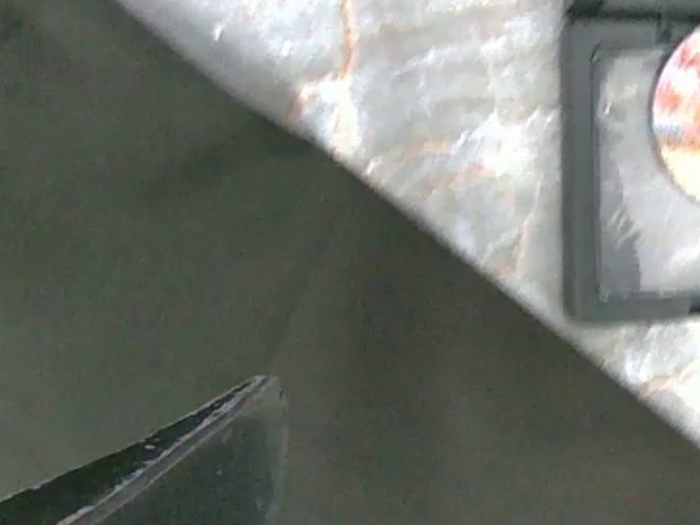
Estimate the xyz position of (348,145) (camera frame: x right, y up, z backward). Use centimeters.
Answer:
(0.0, 2.6, -19.4)

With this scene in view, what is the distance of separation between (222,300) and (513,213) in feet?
0.226

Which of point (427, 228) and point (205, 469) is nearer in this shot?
point (205, 469)

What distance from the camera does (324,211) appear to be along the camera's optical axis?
0.194 meters

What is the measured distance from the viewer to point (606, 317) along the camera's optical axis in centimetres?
18.8

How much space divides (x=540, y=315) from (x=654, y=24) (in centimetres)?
7.2

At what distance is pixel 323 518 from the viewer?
199mm

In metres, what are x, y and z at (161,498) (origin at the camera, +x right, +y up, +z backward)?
(-0.022, -0.028, -0.105)

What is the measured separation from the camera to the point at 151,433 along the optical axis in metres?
0.199

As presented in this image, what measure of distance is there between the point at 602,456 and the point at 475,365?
0.128 ft

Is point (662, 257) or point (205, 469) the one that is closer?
point (205, 469)

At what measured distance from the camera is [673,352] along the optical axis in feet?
0.635

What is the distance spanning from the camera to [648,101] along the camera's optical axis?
0.186m

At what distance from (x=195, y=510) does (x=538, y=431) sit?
0.341 feet

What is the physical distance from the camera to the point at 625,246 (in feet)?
0.618

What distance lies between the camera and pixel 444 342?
195mm

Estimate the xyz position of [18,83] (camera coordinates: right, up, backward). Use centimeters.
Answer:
(-6.8, 3.7, -19.5)

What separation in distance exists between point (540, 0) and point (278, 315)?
94 millimetres

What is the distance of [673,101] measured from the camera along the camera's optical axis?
7.05 inches

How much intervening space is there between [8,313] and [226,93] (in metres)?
0.067

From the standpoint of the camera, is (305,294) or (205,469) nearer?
(205,469)
